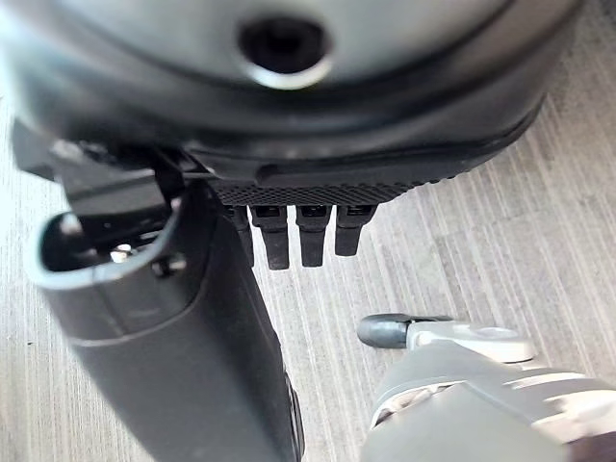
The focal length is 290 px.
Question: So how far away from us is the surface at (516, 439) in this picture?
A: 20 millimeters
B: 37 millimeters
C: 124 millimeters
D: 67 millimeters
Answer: C

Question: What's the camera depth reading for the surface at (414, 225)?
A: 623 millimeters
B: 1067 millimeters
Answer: A

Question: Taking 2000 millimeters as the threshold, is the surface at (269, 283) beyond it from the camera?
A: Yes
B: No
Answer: B

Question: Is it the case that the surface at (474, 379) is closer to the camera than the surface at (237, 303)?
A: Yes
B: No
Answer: B

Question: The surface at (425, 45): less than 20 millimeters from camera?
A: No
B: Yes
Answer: A

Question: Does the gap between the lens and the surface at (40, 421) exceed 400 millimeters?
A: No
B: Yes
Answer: B

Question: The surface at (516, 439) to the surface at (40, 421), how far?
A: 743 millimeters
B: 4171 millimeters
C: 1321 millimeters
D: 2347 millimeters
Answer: C

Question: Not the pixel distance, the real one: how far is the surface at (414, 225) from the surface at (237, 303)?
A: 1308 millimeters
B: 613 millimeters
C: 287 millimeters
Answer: B

